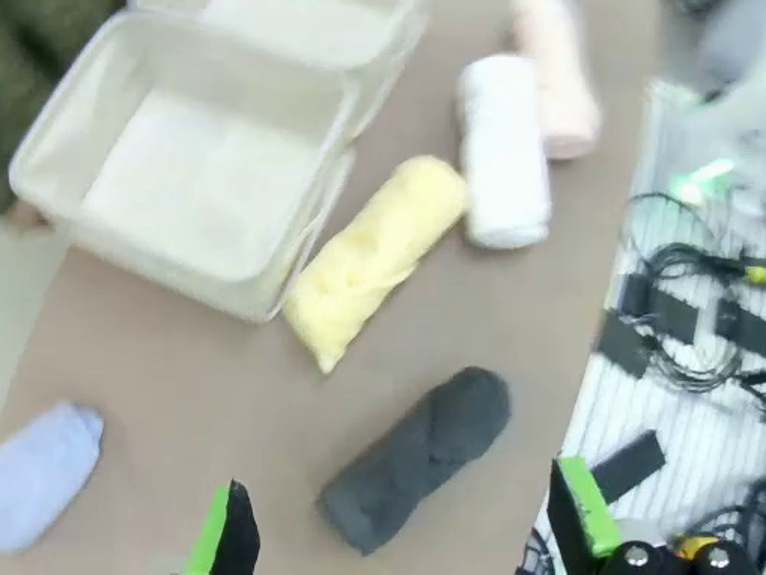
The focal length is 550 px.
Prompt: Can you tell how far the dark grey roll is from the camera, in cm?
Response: approximately 47.9 cm

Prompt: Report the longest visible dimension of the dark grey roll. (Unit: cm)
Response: approximately 20.3 cm

